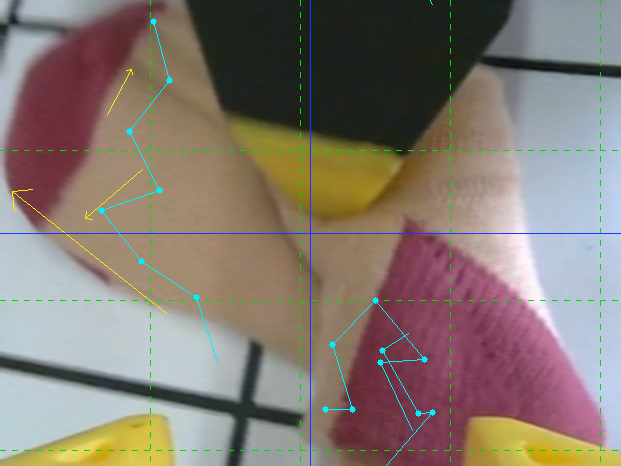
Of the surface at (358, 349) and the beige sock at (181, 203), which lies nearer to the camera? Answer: The surface at (358, 349)
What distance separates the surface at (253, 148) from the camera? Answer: Around 14.4cm
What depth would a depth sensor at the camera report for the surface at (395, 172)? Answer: Around 13.9cm
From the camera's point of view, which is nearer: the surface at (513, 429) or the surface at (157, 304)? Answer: The surface at (513, 429)
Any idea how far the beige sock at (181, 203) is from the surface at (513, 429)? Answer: Around 12.5cm
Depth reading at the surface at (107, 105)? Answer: Around 19.6cm
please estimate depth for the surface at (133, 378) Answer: Around 18.6cm
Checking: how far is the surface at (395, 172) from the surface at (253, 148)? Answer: Around 2.8cm
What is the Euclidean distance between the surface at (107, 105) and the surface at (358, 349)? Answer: Around 10.3cm
